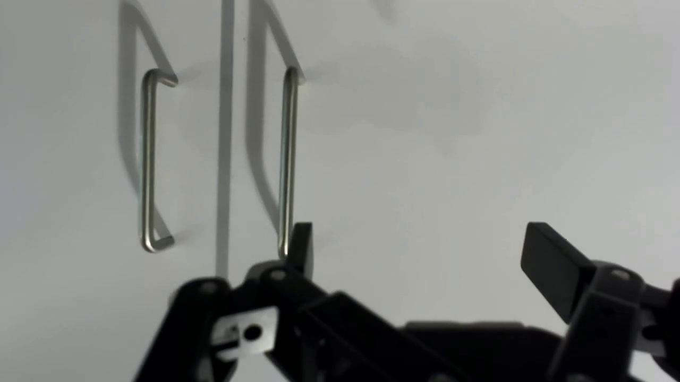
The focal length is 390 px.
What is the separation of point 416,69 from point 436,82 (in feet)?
0.044

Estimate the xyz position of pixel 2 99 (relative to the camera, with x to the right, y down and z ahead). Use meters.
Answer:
(-0.207, -0.057, 0.237)

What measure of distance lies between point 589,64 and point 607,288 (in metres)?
0.157

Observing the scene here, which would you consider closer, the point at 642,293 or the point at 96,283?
the point at 642,293

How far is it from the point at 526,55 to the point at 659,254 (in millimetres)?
133

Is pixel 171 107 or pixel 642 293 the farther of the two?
pixel 171 107

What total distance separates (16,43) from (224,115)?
5.34 inches

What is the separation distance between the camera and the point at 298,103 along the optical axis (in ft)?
0.733

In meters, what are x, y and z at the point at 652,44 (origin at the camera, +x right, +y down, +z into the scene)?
(0.167, -0.080, 0.211)

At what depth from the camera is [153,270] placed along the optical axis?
0.770 ft

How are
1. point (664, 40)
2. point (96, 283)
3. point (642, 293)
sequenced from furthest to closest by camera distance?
point (96, 283) → point (664, 40) → point (642, 293)

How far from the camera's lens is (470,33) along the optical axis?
216 mm

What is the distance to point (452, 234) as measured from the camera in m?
0.222

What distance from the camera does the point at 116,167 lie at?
0.233 m

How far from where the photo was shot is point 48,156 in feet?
0.774

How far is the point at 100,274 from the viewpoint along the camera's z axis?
0.778 feet

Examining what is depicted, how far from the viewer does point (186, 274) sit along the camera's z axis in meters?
0.233

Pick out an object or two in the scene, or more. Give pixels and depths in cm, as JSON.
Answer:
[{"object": "twin door", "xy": [64, 159], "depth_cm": 23.5}]
